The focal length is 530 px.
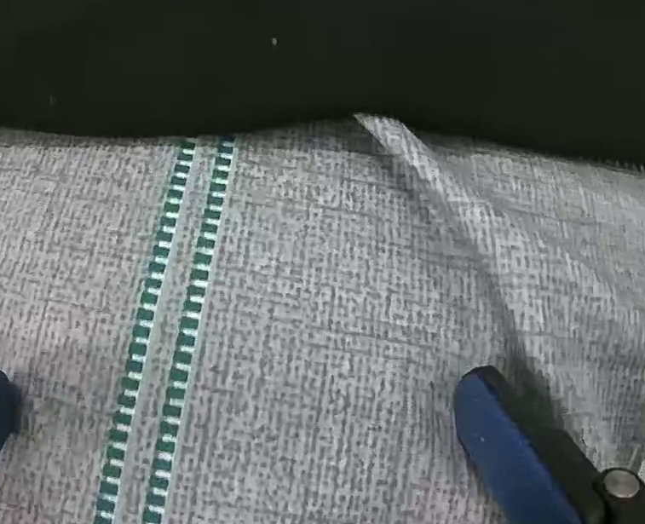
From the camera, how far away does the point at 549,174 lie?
149 millimetres

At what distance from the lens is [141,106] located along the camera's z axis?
0.136 m

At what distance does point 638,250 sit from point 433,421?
0.087 m

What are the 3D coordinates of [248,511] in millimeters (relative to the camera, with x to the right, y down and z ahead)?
(-14, 54, 104)

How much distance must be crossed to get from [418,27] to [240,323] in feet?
0.368

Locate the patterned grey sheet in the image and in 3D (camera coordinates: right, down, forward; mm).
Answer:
(204,327), at (-27, 15, 118)

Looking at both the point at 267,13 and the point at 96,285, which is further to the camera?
the point at 267,13

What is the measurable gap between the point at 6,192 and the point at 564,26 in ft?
0.671

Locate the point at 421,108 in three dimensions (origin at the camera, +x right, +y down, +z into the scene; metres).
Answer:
(0.029, -0.043, 0.145)

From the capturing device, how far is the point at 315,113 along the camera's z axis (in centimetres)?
14.1

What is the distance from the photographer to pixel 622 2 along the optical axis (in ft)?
0.641

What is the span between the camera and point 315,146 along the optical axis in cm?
14.4

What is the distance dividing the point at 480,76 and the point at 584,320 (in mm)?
82

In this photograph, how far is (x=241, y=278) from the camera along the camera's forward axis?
12.5cm

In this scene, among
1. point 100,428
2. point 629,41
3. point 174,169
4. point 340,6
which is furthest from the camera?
point 629,41

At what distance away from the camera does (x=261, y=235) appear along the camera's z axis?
130 mm

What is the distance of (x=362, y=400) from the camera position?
11.6cm

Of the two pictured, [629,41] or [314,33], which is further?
[629,41]
